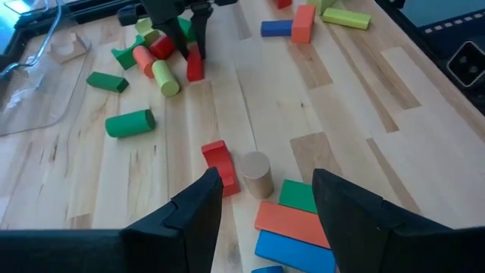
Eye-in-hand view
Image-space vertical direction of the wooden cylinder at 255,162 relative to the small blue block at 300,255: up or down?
Up.
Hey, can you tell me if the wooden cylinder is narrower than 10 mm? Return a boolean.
False
